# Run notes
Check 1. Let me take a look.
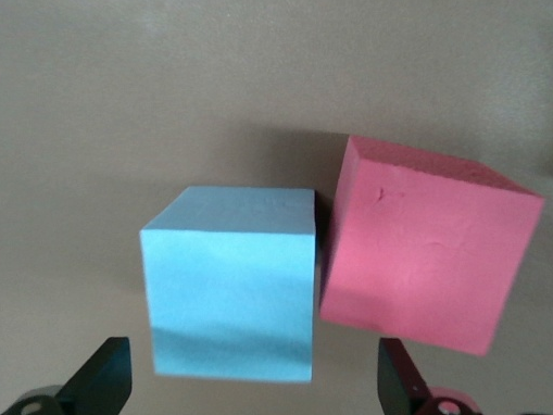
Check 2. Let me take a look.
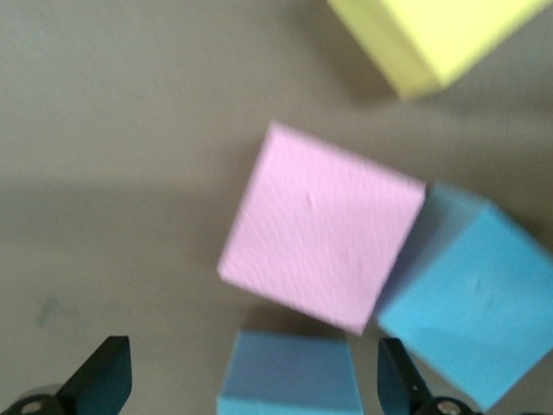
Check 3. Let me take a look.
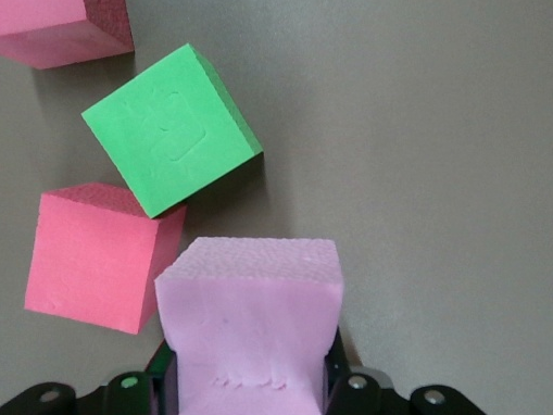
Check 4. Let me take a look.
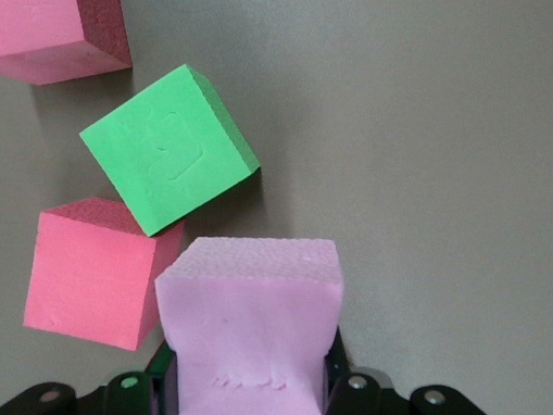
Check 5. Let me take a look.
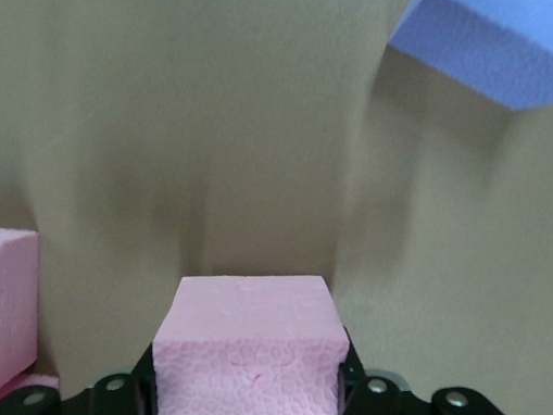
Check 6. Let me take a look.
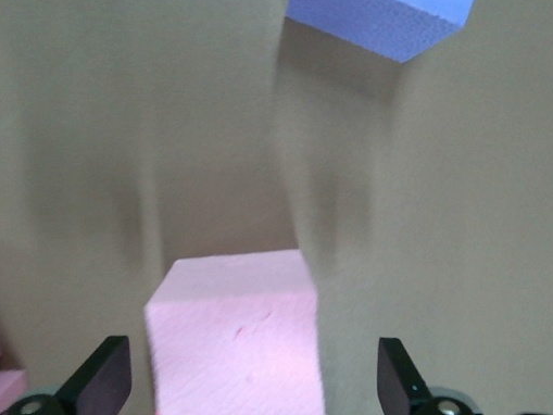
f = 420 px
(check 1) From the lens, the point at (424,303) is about 5.8 in away.
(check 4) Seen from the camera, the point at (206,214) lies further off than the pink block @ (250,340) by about 5.2 in.
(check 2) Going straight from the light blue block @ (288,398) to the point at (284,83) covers 5.7 in.
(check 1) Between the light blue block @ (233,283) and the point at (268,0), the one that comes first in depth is the light blue block @ (233,283).
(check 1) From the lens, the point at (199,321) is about 6.0 in away.
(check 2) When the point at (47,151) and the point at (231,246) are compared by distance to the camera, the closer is the point at (231,246).
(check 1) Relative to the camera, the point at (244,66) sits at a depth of 7.2 in.
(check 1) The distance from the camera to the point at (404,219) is 5.4 in.
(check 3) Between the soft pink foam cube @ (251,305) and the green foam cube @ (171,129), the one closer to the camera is the soft pink foam cube.
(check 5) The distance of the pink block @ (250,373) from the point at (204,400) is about 0.6 in.
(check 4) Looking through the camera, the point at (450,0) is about 9.6 in away.
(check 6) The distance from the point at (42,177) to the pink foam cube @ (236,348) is 5.0 in.
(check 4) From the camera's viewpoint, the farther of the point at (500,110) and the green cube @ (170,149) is the point at (500,110).
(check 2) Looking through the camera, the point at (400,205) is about 6.3 in away.
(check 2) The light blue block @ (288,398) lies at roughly 7.1 in from the camera.
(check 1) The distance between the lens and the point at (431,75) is 7.0 in.
